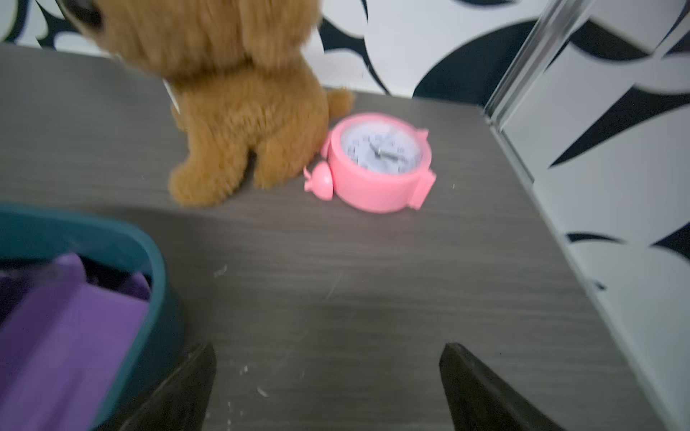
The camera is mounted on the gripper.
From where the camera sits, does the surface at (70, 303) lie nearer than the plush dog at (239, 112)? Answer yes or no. Yes.
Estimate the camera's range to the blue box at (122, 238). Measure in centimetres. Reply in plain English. Its depth is about 14.0 centimetres.
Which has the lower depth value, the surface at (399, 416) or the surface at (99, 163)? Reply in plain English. That would be the surface at (399, 416).
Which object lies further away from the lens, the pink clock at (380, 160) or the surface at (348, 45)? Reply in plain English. That would be the surface at (348, 45).
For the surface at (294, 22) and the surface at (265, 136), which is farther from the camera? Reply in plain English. The more distant is the surface at (265, 136).
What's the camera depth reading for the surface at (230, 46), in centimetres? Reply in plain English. Somewhere near 15.5 centimetres.
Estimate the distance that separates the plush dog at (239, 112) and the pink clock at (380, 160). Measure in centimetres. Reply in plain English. I get 13.5 centimetres.
